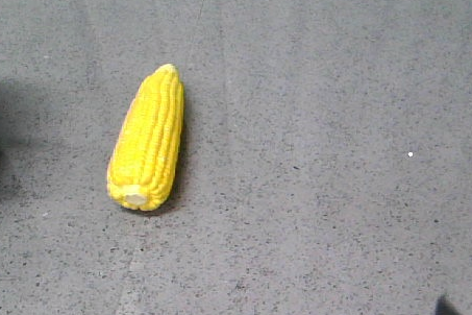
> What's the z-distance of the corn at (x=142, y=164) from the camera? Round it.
The camera is 39 cm from the corn at (x=142, y=164).
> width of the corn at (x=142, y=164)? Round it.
I'd say 5 cm.
